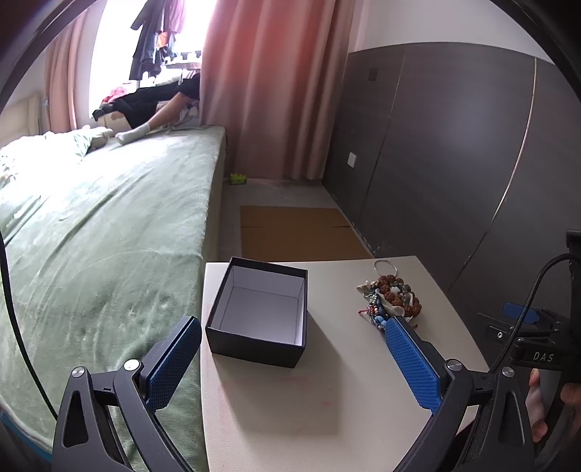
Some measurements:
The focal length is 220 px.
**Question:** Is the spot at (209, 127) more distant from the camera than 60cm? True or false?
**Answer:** true

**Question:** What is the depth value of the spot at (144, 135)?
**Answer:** I'd say 101.9cm.

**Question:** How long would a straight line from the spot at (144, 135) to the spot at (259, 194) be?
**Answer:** About 90.5cm.

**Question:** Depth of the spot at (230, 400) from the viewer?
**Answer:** Its depth is about 19.4cm.

